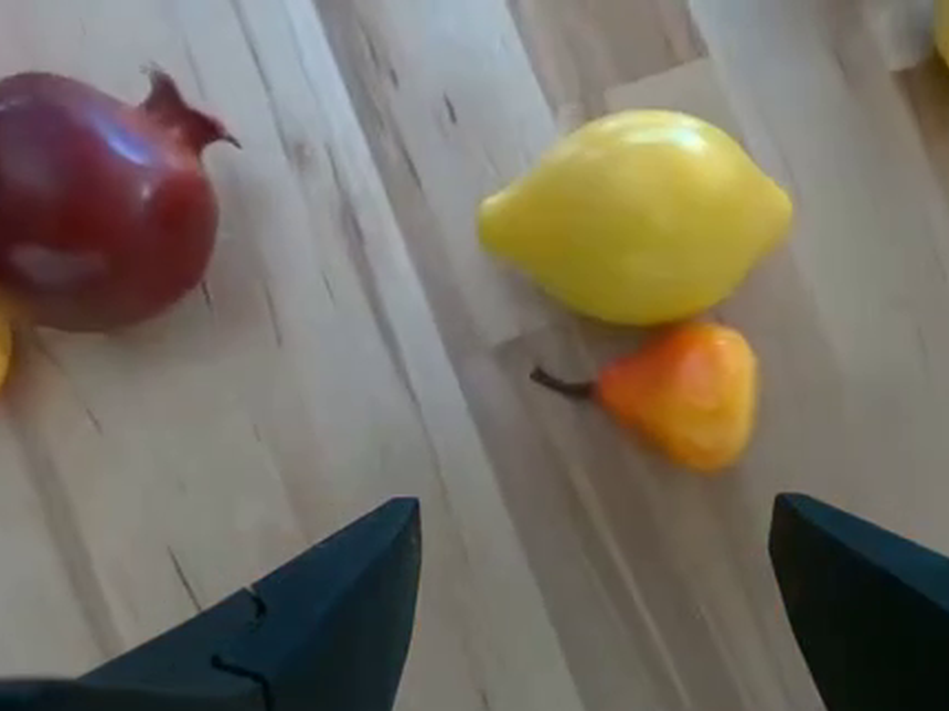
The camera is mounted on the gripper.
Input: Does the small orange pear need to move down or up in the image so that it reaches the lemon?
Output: up
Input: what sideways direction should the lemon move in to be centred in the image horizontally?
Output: left
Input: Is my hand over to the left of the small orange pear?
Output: yes
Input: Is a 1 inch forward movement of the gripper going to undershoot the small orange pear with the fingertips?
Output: yes
